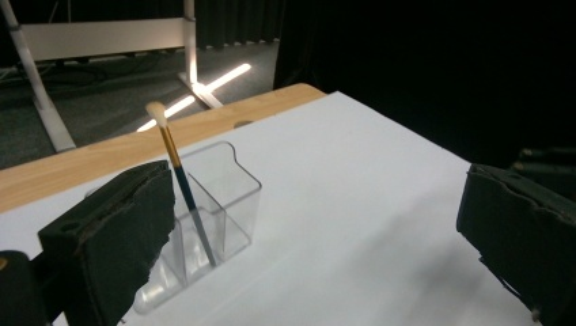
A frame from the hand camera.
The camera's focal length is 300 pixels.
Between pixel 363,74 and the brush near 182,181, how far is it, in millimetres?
1256 mm
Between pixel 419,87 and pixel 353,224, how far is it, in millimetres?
978 mm
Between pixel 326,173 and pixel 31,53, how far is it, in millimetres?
1480 mm
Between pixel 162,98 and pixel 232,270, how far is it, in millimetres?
1589 mm
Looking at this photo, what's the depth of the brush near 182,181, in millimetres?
258 mm
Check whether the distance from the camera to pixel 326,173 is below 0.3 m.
no
